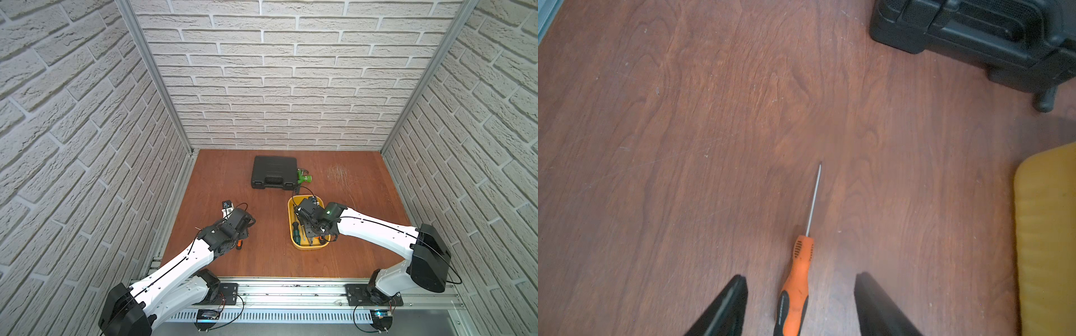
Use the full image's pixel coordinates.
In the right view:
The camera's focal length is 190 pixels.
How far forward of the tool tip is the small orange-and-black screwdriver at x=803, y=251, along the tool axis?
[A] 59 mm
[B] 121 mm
A
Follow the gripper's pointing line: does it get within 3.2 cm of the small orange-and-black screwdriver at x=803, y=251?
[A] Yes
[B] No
B
